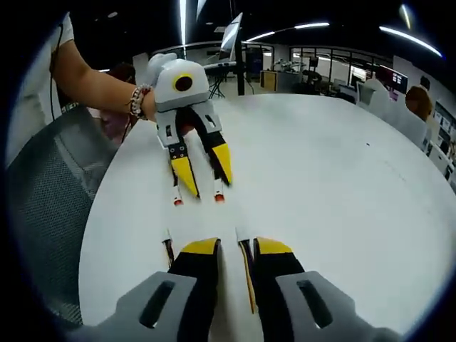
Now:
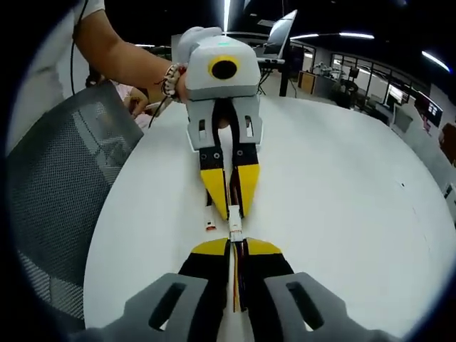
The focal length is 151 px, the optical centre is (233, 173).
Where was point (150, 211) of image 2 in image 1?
[132, 207]
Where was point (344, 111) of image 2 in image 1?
[306, 97]
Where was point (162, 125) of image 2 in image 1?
[134, 139]
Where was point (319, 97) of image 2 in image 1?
[283, 92]
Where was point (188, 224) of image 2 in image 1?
[164, 208]
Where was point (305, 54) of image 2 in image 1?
[264, 53]
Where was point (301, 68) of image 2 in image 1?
[262, 67]
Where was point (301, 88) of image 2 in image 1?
[264, 87]
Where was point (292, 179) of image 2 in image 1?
[252, 157]
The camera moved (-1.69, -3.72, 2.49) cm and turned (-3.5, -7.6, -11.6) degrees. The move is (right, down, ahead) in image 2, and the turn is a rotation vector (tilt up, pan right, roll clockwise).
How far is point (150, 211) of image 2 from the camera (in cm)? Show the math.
Same point in image 1: (132, 207)
Lens distortion: too large to triangulate
Estimated depth ≈ 15.6 cm
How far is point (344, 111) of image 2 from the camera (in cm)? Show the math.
Same point in image 1: (306, 97)
Lens distortion: too large to triangulate
Estimated depth ≈ 50.8 cm
